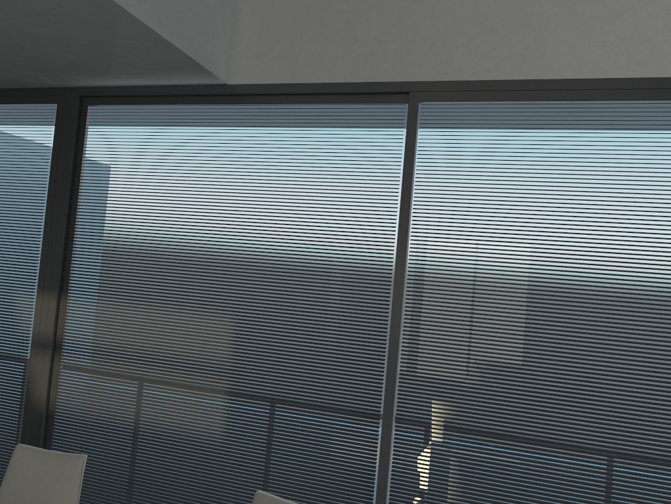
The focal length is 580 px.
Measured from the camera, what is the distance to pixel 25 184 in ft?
11.3

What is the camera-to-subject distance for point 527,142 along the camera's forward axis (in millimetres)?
2610

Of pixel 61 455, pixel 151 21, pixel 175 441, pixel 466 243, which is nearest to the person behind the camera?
pixel 61 455

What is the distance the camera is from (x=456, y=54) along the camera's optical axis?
2.73m

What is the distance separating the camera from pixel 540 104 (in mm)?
2598

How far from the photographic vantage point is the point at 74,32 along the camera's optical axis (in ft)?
8.34

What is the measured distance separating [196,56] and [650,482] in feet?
8.95

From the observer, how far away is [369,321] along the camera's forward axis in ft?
9.16

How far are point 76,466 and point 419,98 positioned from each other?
2.15 m

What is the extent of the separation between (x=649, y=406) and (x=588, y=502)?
1.56 ft

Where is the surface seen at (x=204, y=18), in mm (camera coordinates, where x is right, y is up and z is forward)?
(-634, 1128, 2806)

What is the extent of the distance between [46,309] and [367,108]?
6.98 feet

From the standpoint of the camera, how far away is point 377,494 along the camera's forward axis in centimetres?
270

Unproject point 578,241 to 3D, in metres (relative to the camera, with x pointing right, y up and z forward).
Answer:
(1.05, 0.05, 2.52)

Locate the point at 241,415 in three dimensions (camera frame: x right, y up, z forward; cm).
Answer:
(-47, -82, 292)

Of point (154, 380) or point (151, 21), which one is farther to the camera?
point (154, 380)

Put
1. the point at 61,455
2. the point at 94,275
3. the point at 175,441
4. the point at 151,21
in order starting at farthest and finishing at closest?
the point at 94,275 > the point at 175,441 > the point at 151,21 > the point at 61,455

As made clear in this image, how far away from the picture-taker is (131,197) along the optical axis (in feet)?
10.6

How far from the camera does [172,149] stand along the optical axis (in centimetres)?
314

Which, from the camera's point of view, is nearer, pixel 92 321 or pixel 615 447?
pixel 615 447

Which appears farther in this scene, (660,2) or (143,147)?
(143,147)

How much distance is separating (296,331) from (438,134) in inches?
46.3

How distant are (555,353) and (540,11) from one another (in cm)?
153
